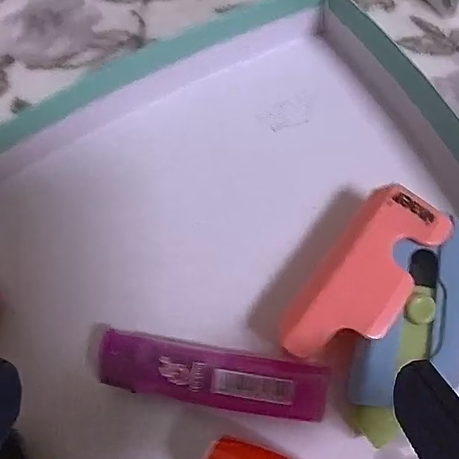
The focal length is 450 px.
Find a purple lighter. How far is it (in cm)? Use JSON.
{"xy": [210, 377], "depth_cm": 14.1}
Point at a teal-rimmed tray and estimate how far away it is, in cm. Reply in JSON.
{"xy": [78, 94], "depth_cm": 17.8}
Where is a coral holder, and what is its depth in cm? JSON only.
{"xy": [357, 278], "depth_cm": 13.6}
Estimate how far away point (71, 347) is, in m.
0.16
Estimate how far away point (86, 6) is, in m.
0.23
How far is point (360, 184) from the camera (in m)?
0.17
